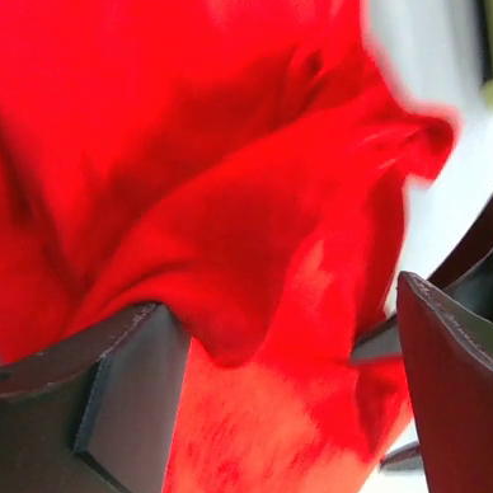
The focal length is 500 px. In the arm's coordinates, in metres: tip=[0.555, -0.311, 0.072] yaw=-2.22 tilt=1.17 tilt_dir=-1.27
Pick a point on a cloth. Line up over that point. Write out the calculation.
Cloth: pixel (135, 108)
Spot straight below the gripper: (271, 282)
Offset right in the image: about -0.026 m
Offset up in the image: about 0.053 m
Image right, in the arm's axes = (cos(yaw), sin(yaw)) = (cos(-2.22), sin(-2.22)) = (-0.605, -0.797)
Image up, in the arm's axes = (-sin(yaw), cos(yaw)) = (0.797, -0.605)
Move = offset right * image right + offset up * image up = -0.026 * (-0.605, -0.797) + 0.053 * (0.797, -0.605) = (0.058, -0.011) m
Goal = tip + move = (0.555, -0.311) + (0.058, -0.011) = (0.613, -0.322) m
Distance to move = sqrt(0.058^2 + (-0.011)^2) = 0.059 m
Lined up before moving (within 0.02 m)? 0.059 >= 0.02, so no
